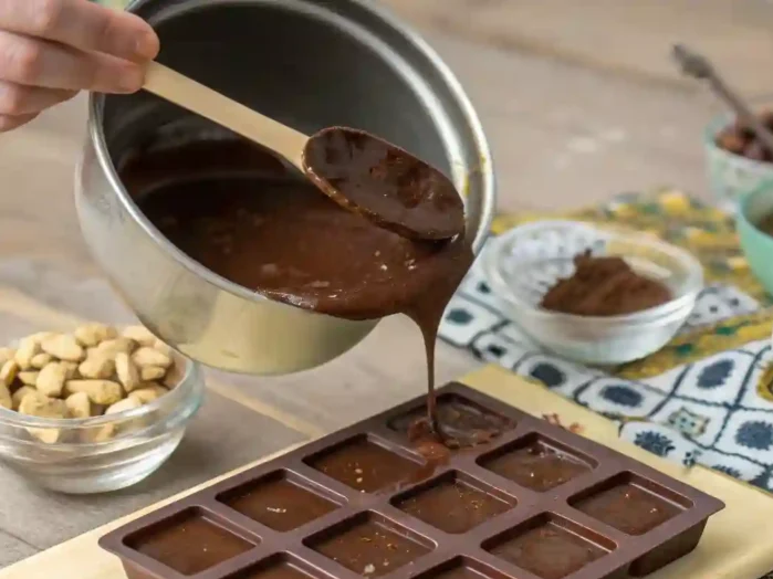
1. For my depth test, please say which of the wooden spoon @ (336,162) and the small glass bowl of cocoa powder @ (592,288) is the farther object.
small glass bowl of cocoa powder
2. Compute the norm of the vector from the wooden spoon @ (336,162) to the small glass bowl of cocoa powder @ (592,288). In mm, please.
181
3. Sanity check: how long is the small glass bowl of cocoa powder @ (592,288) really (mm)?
95
